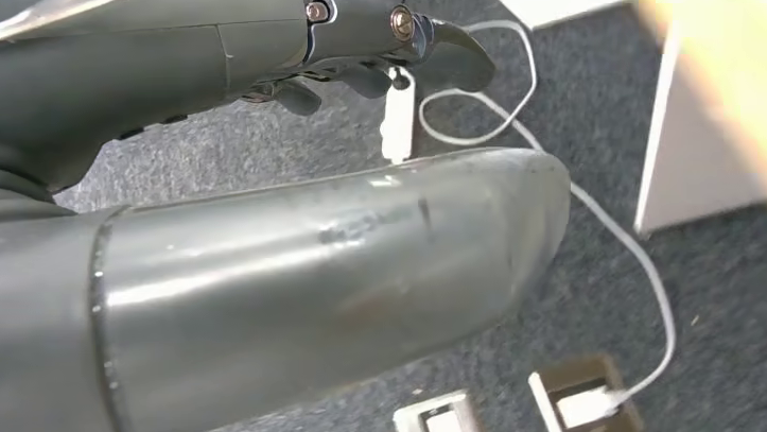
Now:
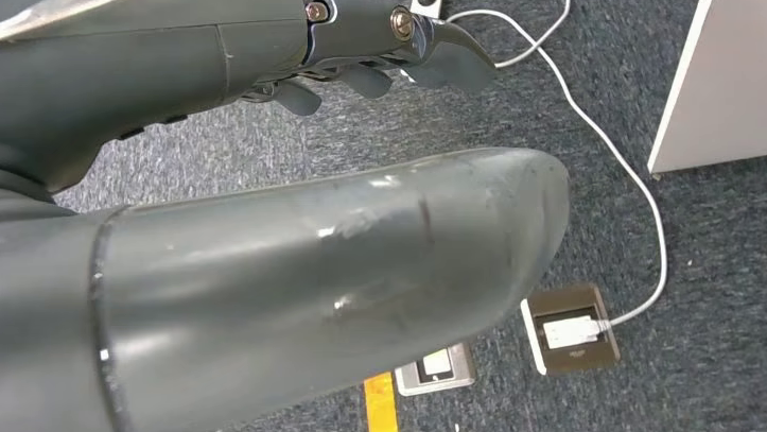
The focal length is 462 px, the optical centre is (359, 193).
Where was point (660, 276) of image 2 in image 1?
[667, 338]
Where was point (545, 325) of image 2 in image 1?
[561, 402]
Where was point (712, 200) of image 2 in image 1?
[705, 253]
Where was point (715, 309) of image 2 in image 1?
[730, 366]
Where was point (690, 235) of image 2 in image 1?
[690, 291]
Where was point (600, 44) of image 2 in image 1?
[571, 112]
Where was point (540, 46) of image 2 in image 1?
[515, 118]
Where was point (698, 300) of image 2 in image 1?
[712, 359]
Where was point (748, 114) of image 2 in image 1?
[722, 171]
